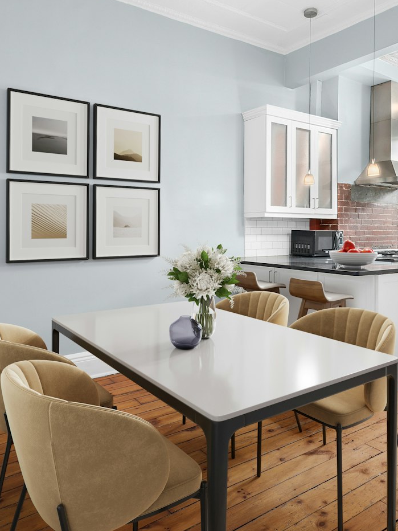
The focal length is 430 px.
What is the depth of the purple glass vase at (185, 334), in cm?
173.5
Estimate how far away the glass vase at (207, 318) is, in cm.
190.2
